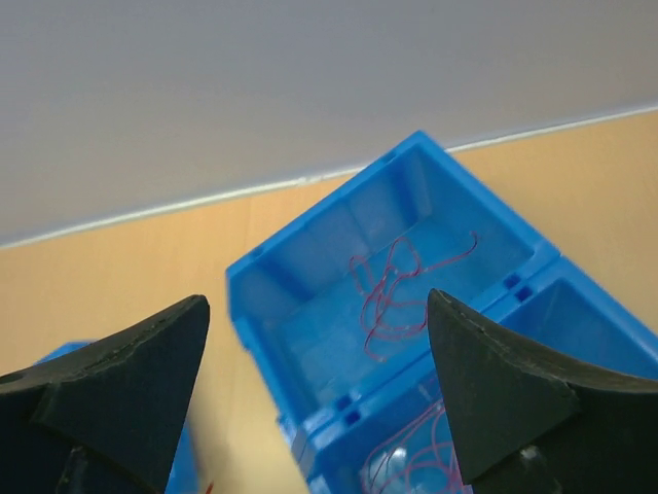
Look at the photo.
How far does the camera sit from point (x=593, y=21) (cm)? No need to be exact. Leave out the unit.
33
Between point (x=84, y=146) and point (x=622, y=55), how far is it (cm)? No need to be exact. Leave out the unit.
54
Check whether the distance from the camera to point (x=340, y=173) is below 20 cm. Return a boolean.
false
